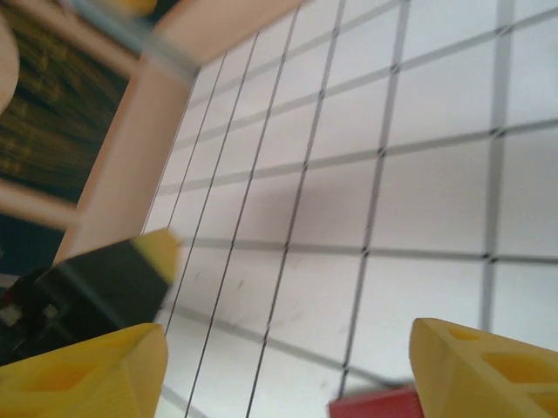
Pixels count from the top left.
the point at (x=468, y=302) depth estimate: 23.7 cm
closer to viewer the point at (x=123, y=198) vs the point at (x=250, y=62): the point at (x=250, y=62)
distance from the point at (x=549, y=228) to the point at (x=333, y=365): 19.0 cm
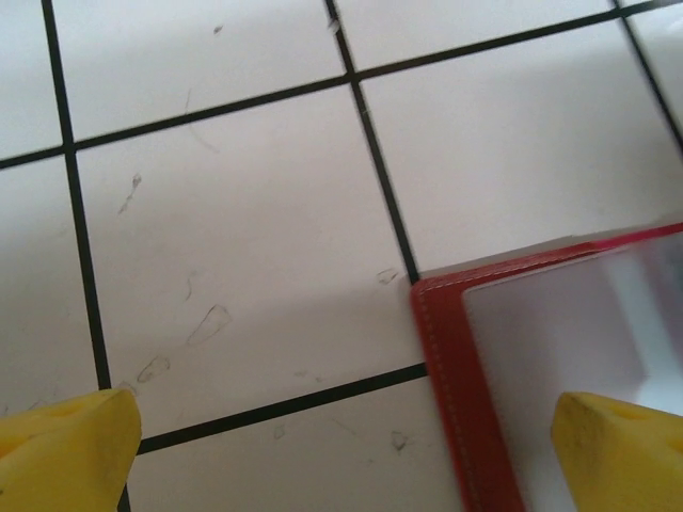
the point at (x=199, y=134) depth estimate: 14.2 cm
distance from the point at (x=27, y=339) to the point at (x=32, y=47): 10.4 cm
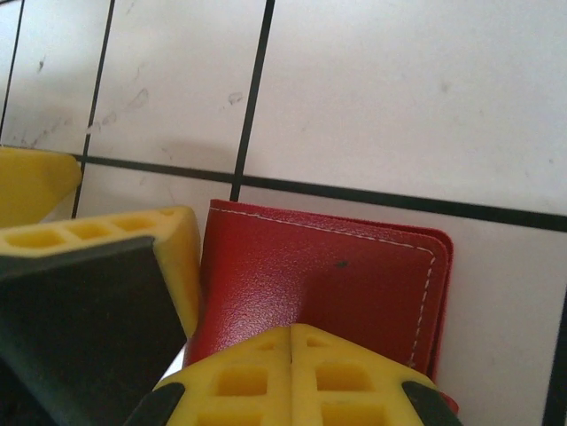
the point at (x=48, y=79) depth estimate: 20.2 cm
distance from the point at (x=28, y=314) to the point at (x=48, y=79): 19.3 cm
